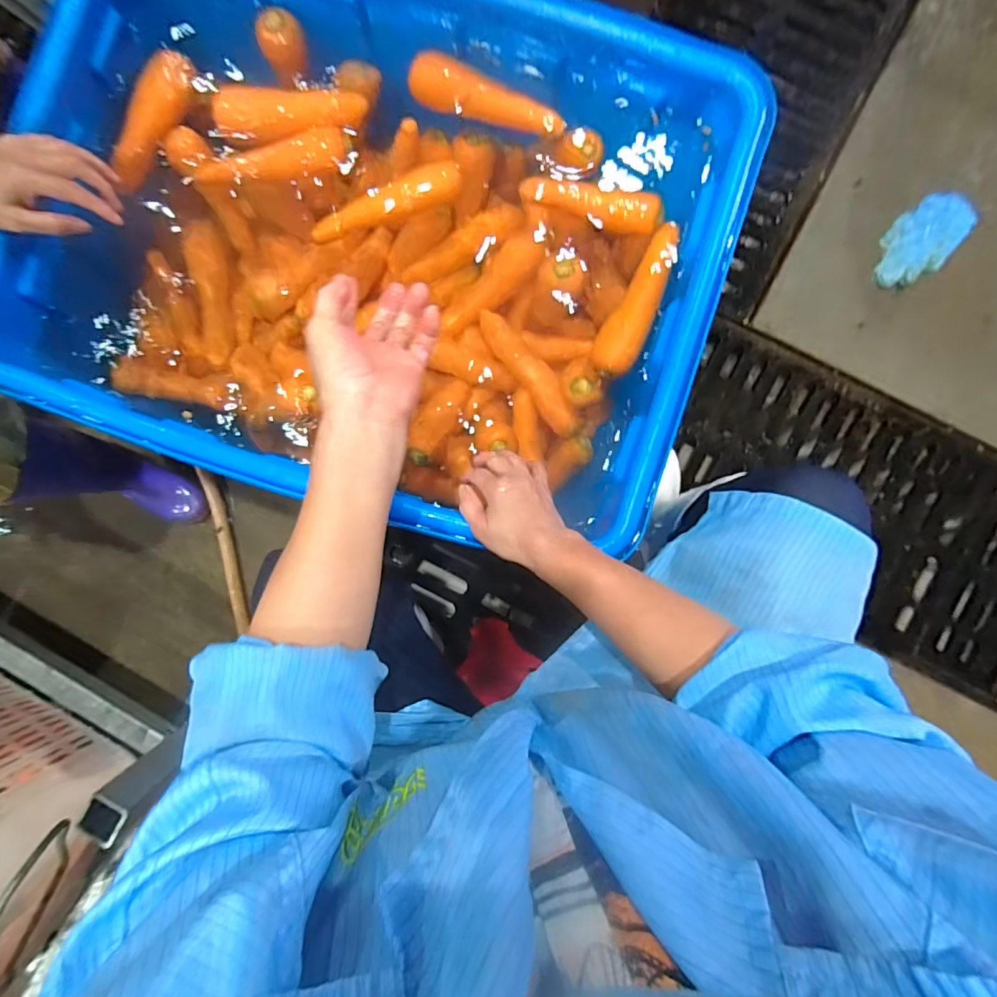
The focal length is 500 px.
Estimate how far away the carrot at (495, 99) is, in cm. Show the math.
Edges: (410, 63), (559, 137)
Real size ≈ 18.5 cm
Size in pixels = √((559 − 410)² + (137 − 63)²) = 166 px
Depth = focal length × real size ÷ size in pixels = 500 × 18.5 ÷ 166 = 55.7 cm
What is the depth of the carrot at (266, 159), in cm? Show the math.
Edges: (192, 173), (351, 146)
Real size ≈ 18.2 cm
Size in pixels = √((351 − 192)² + (173 − 146)²) = 161 px
Depth = focal length × real size ÷ size in pixels = 500 × 18.2 ÷ 161 = 56.5 cm
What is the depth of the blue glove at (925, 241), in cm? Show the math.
Edges: (877, 286), (966, 197)
Real size ≈ 20.7 cm
Size in pixels = √((966 − 877)² + (286 − 197)²) = 126 px
Depth = focal length × real size ÷ size in pixels = 500 × 20.7 ÷ 126 = 82.1 cm
